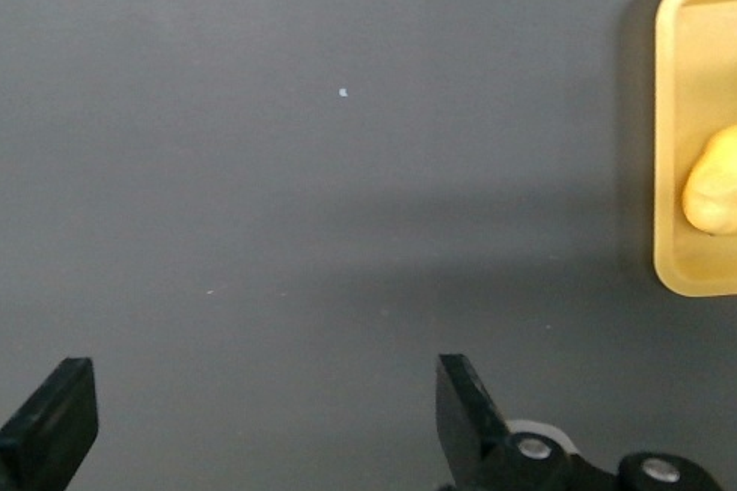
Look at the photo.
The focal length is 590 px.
**From the wrist camera, does the tray seen at column 669, row 122 show up left or right of the gripper?**
right

**If the end effector travels 10 cm straight along where it's pointed, does it stop short of the tray seen at column 669, row 122? Yes or no?**
yes

